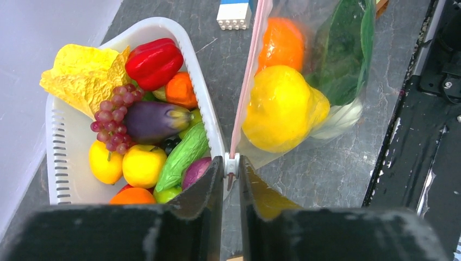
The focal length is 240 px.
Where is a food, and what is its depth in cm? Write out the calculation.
Position in the image: (156, 60)
Opposite edges: (139, 46), (171, 78)
Size in pixels = sqrt((171 - 139)^2 + (78 - 46)^2) = 45 px
Actual size: about 7.3 cm
Distance from the camera = focal length * actual size / size in pixels = 240 * 7.3 / 45 = 38.9 cm
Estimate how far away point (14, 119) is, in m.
0.540
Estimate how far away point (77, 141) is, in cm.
42.1
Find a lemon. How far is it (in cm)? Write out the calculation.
Position in the image: (106, 168)
Opposite edges: (88, 153), (122, 175)
Size in pixels = sqrt((122 - 88)^2 + (175 - 153)^2) = 40 px
Actual size: about 6.9 cm
Distance from the camera = focal length * actual size / size in pixels = 240 * 6.9 / 40 = 41.4 cm
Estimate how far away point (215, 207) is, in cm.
9.8
